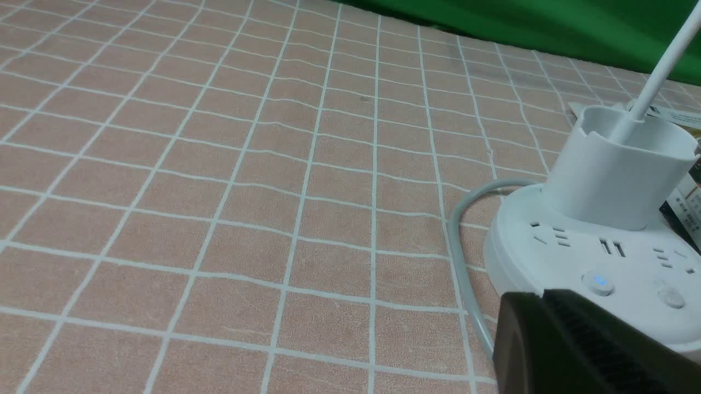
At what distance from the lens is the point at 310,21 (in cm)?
60.8

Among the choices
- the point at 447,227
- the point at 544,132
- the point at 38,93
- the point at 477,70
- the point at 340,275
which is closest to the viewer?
the point at 340,275

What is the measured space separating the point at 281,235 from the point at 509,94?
33.2cm

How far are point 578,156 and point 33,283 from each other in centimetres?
31.1

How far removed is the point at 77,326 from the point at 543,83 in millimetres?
515

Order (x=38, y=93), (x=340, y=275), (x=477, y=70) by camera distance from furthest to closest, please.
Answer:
(x=477, y=70), (x=38, y=93), (x=340, y=275)

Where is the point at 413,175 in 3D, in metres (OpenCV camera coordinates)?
(0.047, -0.022, 0.383)

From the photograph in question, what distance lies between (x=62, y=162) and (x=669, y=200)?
439mm

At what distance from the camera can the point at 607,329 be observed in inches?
3.88

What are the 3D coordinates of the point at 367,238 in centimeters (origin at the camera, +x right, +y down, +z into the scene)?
(1.0, 2.3, 31.9)

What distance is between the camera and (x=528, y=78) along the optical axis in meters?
0.570

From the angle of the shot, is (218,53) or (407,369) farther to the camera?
(218,53)

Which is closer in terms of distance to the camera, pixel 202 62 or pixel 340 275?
pixel 340 275

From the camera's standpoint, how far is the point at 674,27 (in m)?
0.627

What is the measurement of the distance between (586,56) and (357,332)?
561 millimetres

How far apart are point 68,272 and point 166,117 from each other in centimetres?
16.6

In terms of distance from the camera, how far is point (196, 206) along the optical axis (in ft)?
1.050

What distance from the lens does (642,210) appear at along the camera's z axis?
303 millimetres

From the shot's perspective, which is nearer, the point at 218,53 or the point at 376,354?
the point at 376,354

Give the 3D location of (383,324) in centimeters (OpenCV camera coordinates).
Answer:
(1.6, 6.6, 26.8)

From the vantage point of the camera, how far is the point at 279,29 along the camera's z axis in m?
0.571

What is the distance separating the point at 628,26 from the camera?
635 millimetres

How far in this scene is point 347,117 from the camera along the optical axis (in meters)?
0.438
